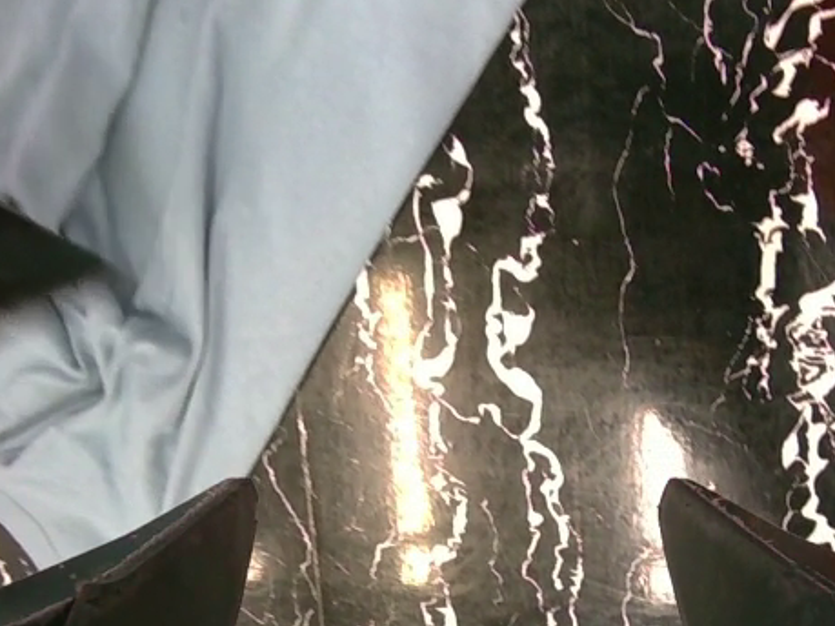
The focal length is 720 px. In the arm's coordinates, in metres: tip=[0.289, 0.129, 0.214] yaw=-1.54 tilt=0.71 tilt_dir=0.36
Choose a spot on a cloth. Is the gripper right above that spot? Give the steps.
Cloth: at (224, 124)
Going straight down, the gripper lands at: (577, 361)
Offset right in the image ≈ -0.174 m
Offset up in the image ≈ 0.116 m
Image right, in the arm's axes = (cos(yaw), sin(yaw)) = (cos(-1.54), sin(-1.54)) = (0.031, -1.000)
Image up, in the arm's axes = (-sin(yaw), cos(yaw)) = (1.000, 0.031)
Move = offset right × image right + offset up × image up = -0.174 × (0.031, -1.000) + 0.116 × (1.000, 0.031) = (0.111, 0.178) m
Goal = tip + move = (0.289, 0.129) + (0.111, 0.178) = (0.400, 0.307) m
Length of the move = √(0.111² + 0.178²) = 0.210 m
Lined up (within 0.02 m)? 0.210 ≥ 0.02, so no
